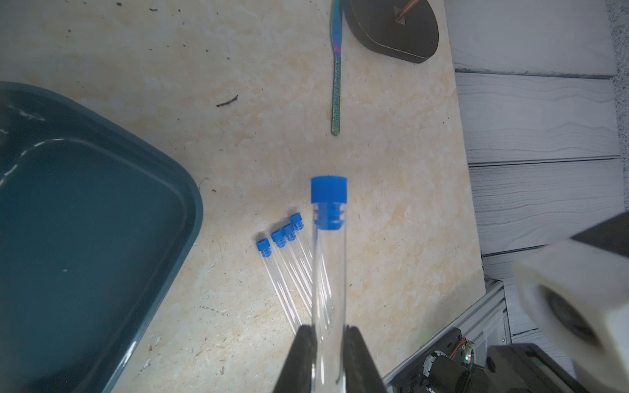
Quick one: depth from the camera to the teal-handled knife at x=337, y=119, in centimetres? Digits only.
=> 34
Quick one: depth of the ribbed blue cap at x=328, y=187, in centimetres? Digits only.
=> 8
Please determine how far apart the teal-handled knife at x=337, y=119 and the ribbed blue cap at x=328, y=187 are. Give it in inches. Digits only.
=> 12
